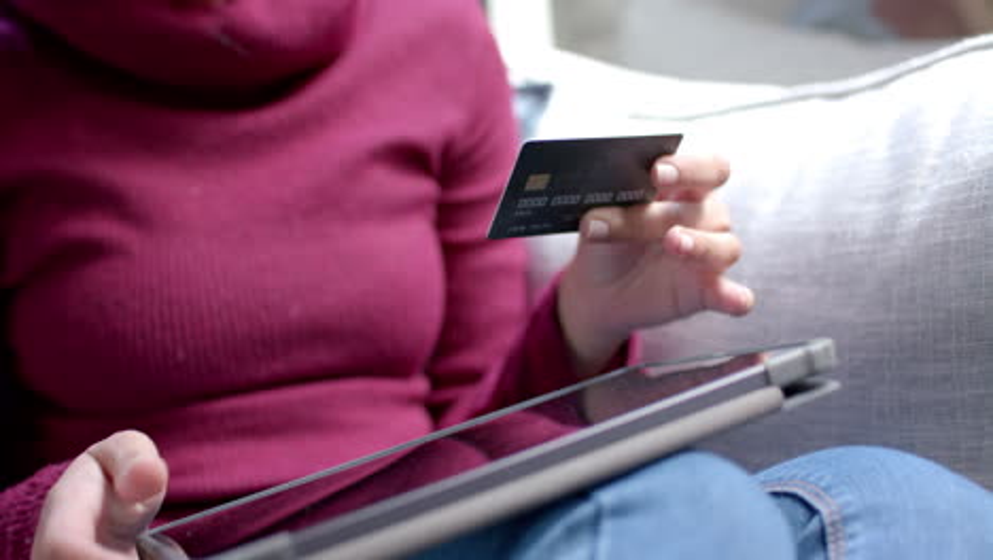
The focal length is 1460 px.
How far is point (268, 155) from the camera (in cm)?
73.6
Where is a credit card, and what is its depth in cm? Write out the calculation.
Pixel: (576, 181)
Opposite edges: (493, 217), (682, 138)
Size in the image = √((682 - 493)² + (217 - 138)²) = 205 px
Physical size ≈ 8.3 cm
Depth = focal length · physical size / size in the image = 1460 · 8.3 / 205 = 59.1 cm
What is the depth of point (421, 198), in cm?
77.8
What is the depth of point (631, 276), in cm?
68.1
